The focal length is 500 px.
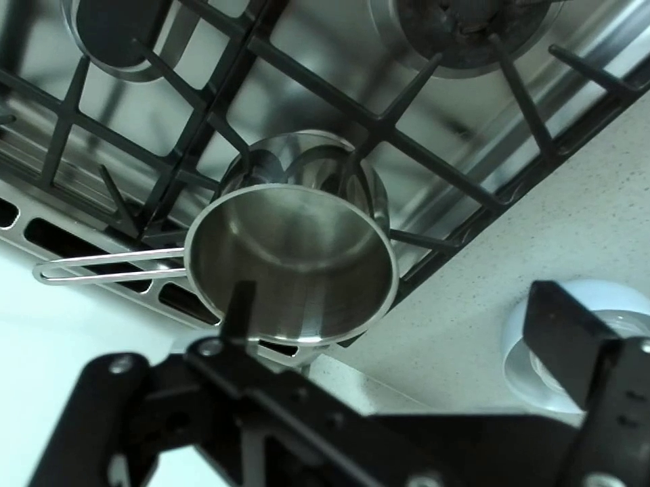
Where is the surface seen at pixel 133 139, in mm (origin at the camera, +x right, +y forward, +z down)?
(-196, 499, -107)

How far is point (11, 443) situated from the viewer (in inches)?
17.30

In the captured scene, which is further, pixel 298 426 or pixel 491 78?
pixel 491 78

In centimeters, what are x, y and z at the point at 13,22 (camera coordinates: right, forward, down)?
(-27.5, 42.5, -19.6)

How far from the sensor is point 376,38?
412mm

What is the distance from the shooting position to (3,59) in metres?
0.439

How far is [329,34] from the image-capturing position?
41.3cm

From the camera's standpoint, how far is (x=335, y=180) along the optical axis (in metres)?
0.375

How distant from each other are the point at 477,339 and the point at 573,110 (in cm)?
30.3

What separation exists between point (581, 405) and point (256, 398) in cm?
9.1

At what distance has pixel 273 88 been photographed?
0.443 metres

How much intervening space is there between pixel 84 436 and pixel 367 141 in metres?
0.369

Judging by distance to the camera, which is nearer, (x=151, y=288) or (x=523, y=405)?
(x=151, y=288)

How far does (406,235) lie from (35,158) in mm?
395

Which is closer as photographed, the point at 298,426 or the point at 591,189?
the point at 298,426

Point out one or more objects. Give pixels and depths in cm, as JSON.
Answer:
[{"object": "grates", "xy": [384, 129], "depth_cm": 41.6}]

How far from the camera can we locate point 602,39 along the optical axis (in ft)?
1.311

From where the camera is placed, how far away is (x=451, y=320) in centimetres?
60.1
